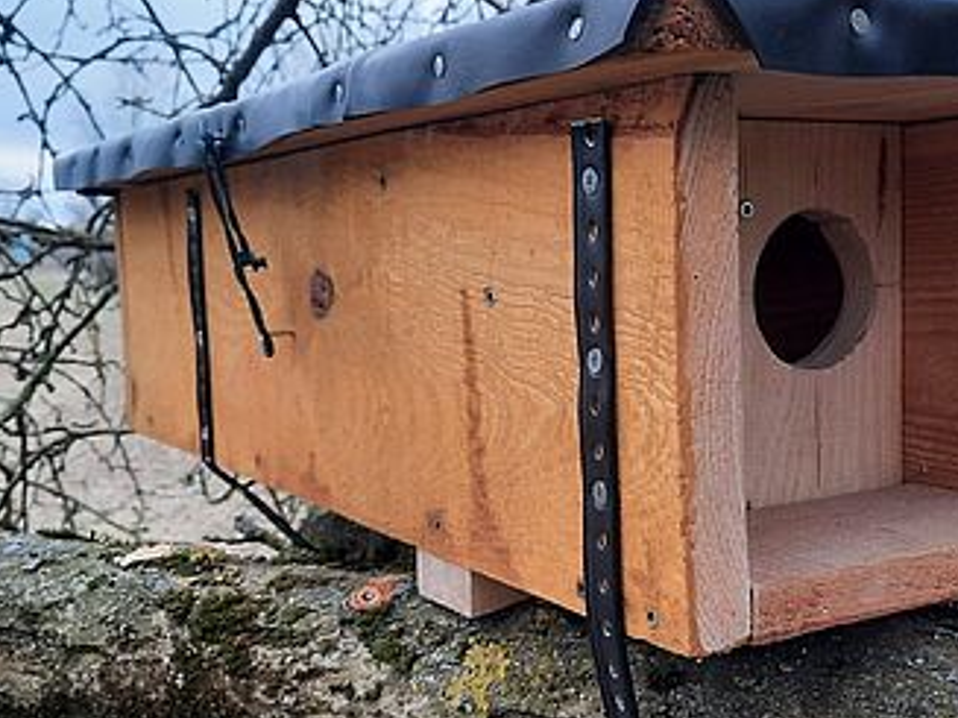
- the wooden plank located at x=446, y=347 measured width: 260 millimetres
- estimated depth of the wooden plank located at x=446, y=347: 1119 millimetres
